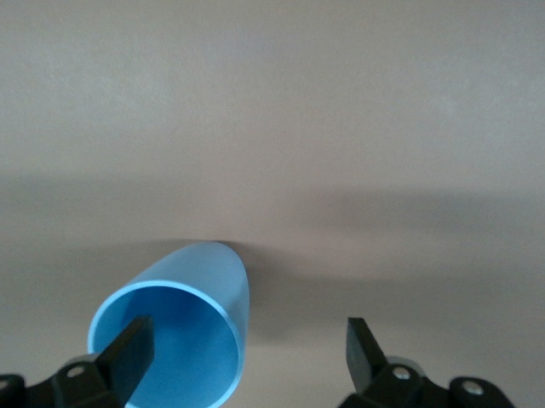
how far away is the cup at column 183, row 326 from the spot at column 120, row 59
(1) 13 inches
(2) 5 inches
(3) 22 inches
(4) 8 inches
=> 4
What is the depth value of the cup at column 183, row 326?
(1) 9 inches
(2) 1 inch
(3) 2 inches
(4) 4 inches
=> 1
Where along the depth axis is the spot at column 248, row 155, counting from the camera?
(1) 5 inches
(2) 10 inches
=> 2
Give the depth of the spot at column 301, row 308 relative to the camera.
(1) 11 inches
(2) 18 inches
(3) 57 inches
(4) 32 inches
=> 1
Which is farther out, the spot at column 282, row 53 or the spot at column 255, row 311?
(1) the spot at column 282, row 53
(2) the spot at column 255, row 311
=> 2
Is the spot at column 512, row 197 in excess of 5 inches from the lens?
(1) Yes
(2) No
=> 1
